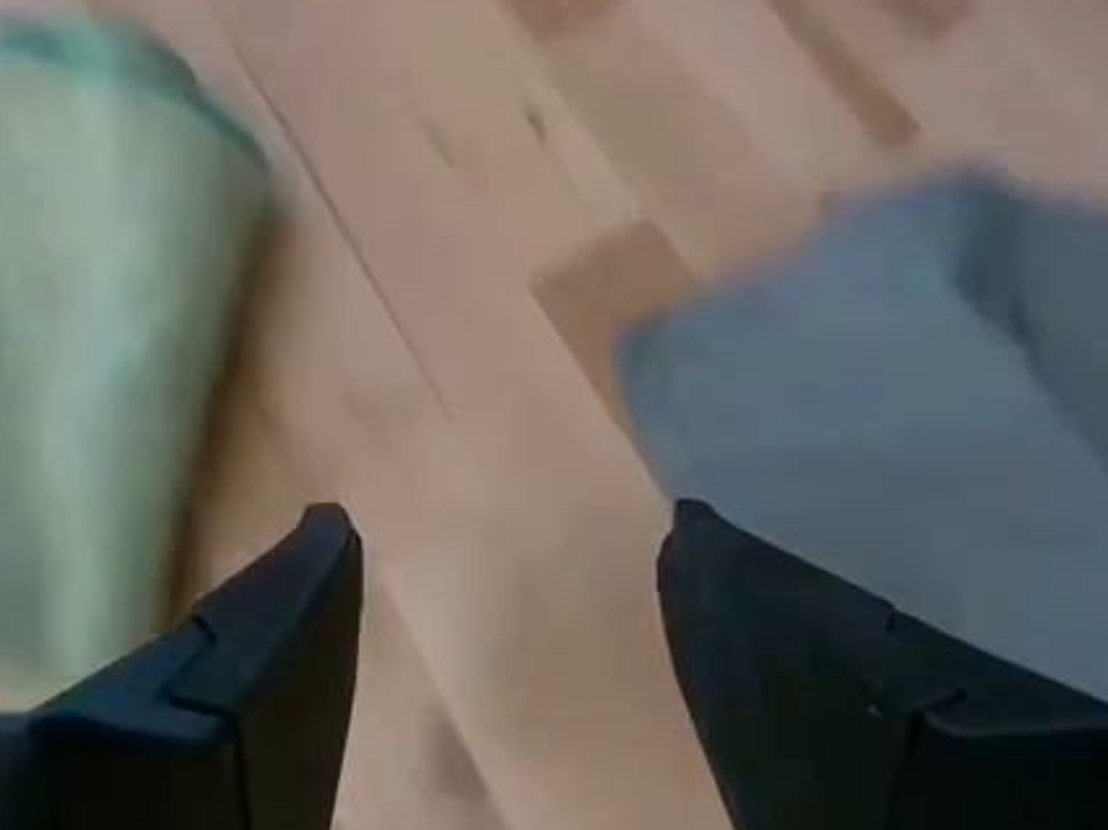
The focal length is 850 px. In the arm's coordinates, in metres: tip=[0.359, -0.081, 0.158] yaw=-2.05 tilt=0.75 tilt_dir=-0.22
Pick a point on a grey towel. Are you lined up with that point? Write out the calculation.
Grey towel: at (1001, 446)
Going straight down, the gripper lands at: (587, 650)
Error right in the image ≈ 0.104 m
Error up in the image ≈ 0.042 m
Image right, in the arm's axes = (cos(yaw), sin(yaw)) = (cos(-2.05), sin(-2.05)) = (-0.461, -0.887)
Image up, in the arm's axes = (-sin(yaw), cos(yaw)) = (0.887, -0.461)
Move = error right × image right + error up × image up = 0.104 × (-0.461, -0.887) + 0.042 × (0.887, -0.461) = (-0.011, -0.112) m
Target = tip + move = (0.359, -0.081) + (-0.011, -0.112) = (0.348, -0.193) m
Length of the move = √((-0.011)² + (-0.112)²) = 0.113 m
Lined up (within 0.02 m)? 0.113 ≥ 0.02, so no
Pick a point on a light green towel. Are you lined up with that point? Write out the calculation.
Light green towel: at (3, 420)
Going straight down, the gripper lands at: (587, 650)
Error right in the image ≈ -0.171 m
Error up in the image ≈ 0.067 m
Image right, in the arm's axes = (cos(yaw), sin(yaw)) = (cos(-2.05), sin(-2.05)) = (-0.461, -0.887)
Image up, in the arm's axes = (-sin(yaw), cos(yaw)) = (0.887, -0.461)
Move = error right × image right + error up × image up = -0.171 × (-0.461, -0.887) + 0.067 × (0.887, -0.461) = (0.138, 0.121) m
Target = tip + move = (0.359, -0.081) + (0.138, 0.121) = (0.497, 0.040) m
Length of the move = √(0.138² + 0.121²) = 0.184 m
Lined up (within 0.02 m)? 0.184 ≥ 0.02, so no
